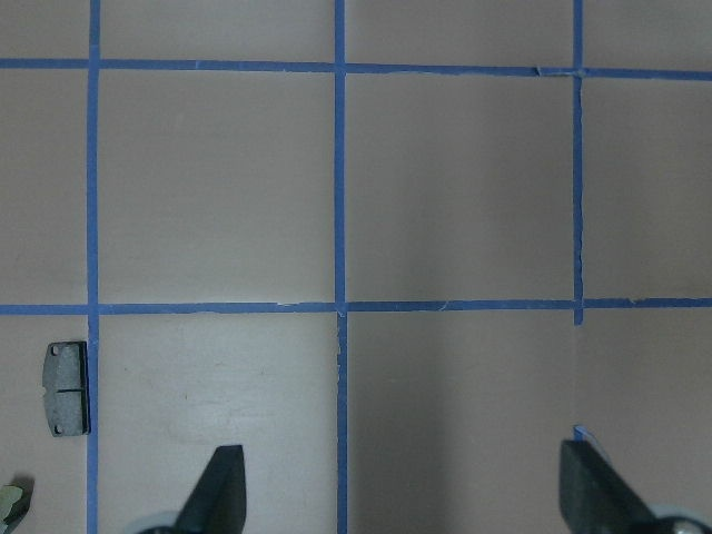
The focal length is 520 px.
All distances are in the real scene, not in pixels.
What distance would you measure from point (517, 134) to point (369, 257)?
0.196 m

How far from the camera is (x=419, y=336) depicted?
0.515m

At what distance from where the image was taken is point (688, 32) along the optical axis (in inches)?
21.13

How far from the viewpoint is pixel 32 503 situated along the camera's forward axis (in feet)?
1.605

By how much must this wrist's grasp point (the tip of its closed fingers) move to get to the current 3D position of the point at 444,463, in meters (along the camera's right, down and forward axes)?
(0.073, 0.136, 0.354)

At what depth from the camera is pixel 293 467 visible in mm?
505

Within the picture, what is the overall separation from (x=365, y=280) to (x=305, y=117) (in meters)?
0.173

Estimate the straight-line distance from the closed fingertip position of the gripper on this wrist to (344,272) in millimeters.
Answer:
357

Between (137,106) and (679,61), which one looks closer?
(137,106)

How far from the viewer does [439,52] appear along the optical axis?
1.707 feet

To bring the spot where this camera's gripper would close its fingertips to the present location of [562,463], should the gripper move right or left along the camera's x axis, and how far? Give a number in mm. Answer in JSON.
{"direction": "right", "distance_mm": 45}

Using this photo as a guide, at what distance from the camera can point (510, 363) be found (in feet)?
1.707

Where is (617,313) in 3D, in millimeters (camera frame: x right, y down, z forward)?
(265, 45, 529)

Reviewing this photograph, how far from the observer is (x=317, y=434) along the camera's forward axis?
50.7 cm

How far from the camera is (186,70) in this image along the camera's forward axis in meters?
0.504

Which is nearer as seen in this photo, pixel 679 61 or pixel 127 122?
pixel 127 122

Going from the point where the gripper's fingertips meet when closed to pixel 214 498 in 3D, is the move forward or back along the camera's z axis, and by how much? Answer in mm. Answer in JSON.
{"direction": "back", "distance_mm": 43}

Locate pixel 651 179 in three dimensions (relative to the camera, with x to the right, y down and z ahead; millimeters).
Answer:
(302, -93, 533)

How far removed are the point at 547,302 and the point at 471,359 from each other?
0.098 meters

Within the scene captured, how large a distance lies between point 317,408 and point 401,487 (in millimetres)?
114

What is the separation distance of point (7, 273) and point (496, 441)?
504mm

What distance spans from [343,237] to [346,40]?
19.7 centimetres

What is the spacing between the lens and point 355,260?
51.2 cm

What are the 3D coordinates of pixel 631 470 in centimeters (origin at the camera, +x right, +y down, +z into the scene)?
(27.9, 20.6, 52.7)
